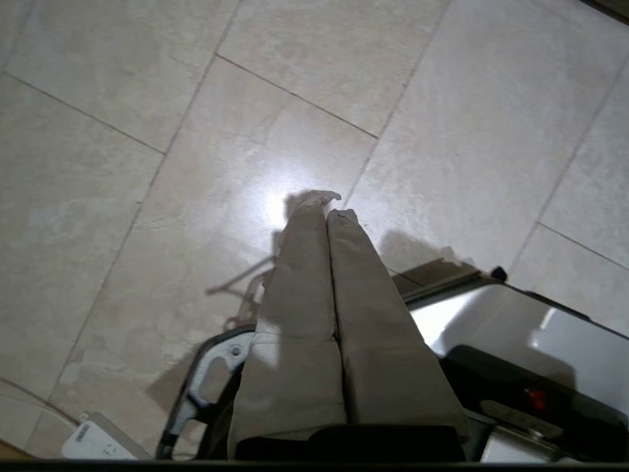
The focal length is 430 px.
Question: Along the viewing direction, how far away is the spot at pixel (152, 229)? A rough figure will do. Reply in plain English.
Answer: In camera coordinates, the spot at pixel (152, 229) has a depth of 80 cm.

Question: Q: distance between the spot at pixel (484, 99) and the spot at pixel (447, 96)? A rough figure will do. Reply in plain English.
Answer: A string stretched from the spot at pixel (484, 99) to the spot at pixel (447, 96) would measure 7 cm.

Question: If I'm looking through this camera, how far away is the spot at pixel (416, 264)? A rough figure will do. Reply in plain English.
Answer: The camera sees the spot at pixel (416, 264) at a depth of 83 cm.

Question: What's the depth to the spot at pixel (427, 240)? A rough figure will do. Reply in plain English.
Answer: Relative to the camera, the spot at pixel (427, 240) sits at a depth of 83 cm.

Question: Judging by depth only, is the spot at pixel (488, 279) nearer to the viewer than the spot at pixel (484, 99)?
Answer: yes

